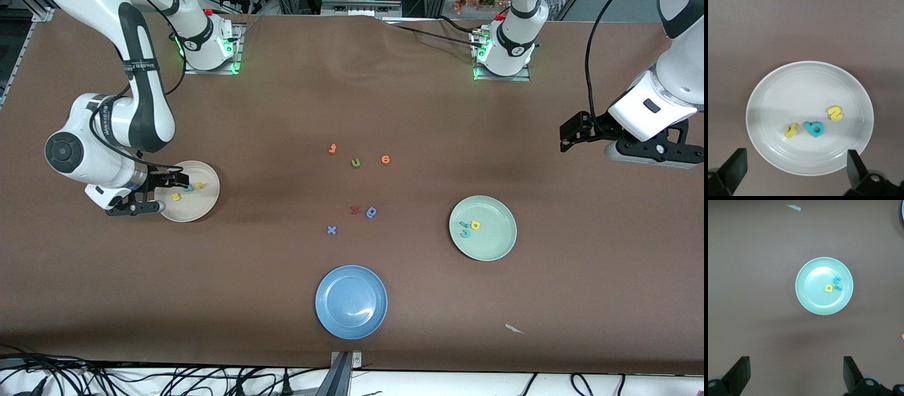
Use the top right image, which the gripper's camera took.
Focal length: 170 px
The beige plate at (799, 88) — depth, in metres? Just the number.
0.267
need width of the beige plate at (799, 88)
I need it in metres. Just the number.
0.197
